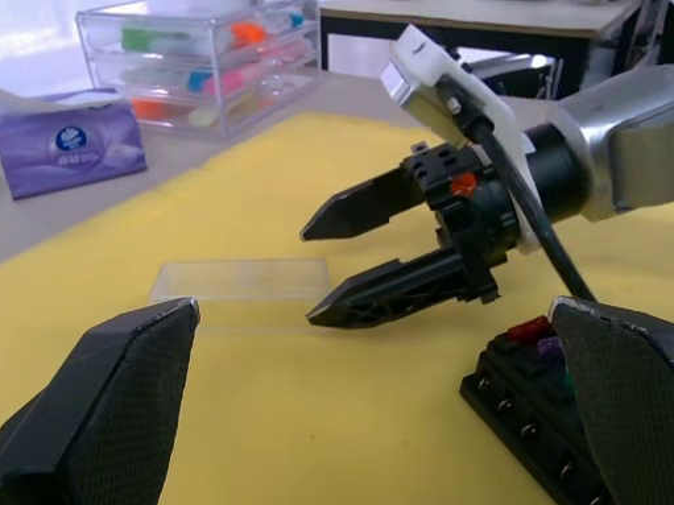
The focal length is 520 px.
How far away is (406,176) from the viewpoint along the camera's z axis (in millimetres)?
287

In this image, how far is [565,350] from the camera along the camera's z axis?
0.099 metres

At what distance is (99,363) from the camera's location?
0.068 meters

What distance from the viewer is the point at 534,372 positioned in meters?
0.206

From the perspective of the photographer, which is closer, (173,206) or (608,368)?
(608,368)

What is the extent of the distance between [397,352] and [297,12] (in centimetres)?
55.1

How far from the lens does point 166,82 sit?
0.565m

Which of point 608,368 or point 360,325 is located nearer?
point 608,368

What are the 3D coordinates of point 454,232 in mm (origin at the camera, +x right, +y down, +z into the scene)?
(51, -9, 227)

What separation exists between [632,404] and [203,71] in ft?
1.789

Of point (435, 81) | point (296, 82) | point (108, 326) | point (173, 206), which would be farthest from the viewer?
point (296, 82)

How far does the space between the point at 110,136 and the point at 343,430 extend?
1.209ft

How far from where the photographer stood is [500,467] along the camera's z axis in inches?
8.05

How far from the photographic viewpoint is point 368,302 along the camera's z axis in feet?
0.794

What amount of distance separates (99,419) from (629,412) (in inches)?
2.93

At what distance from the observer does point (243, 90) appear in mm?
578

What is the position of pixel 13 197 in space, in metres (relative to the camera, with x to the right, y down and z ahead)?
(-0.283, -0.049, 0.444)

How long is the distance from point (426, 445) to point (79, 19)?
0.583 metres

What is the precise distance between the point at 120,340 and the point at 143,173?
1.504 feet

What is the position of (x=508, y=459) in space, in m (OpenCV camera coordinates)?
(0.070, 0.084, 0.208)

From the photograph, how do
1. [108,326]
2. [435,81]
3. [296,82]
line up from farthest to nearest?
[296,82], [435,81], [108,326]

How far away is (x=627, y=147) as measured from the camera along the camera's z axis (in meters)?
0.238

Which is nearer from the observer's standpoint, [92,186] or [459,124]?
[459,124]
